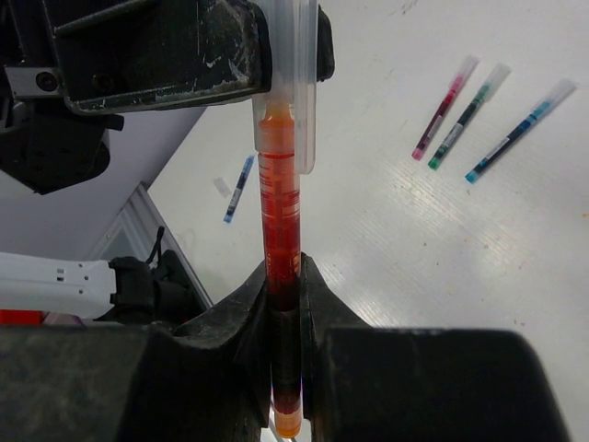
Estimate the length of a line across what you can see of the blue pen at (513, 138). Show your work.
True size ~ 14.3 cm
Endpoints: (471, 181), (570, 82)
Apparent size = sqrt((570 - 471)**2 + (181 - 82)**2) = 140 px
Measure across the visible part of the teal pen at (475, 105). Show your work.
True size ~ 14.7 cm
Endpoints: (429, 167), (506, 65)
Apparent size = sqrt((506 - 429)**2 + (167 - 65)**2) = 128 px
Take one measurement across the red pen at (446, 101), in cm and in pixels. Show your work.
True size ~ 14.5 cm
Endpoints: (413, 158), (473, 57)
Apparent size = sqrt((473 - 413)**2 + (158 - 57)**2) = 117 px
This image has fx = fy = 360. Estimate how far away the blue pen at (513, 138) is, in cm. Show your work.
Depth = focal length * true size / apparent size = 360 * 14.3 / 140 = 36.8 cm
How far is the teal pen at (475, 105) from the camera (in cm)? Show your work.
Depth = focal length * true size / apparent size = 360 * 14.7 / 128 = 41.3 cm
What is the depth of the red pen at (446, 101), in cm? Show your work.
Depth = focal length * true size / apparent size = 360 * 14.5 / 117 = 44.6 cm
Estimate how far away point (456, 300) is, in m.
0.385
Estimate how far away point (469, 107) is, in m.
0.426
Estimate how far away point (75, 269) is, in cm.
44.3
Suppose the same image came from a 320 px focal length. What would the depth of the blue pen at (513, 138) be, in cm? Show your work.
Depth = focal length * true size / apparent size = 320 * 14.3 / 140 = 32.7 cm
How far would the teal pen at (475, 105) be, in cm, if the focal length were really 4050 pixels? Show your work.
Depth = focal length * true size / apparent size = 4050 * 14.7 / 128 = 465.1 cm
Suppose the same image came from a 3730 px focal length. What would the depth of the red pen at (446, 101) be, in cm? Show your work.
Depth = focal length * true size / apparent size = 3730 * 14.5 / 117 = 462.3 cm
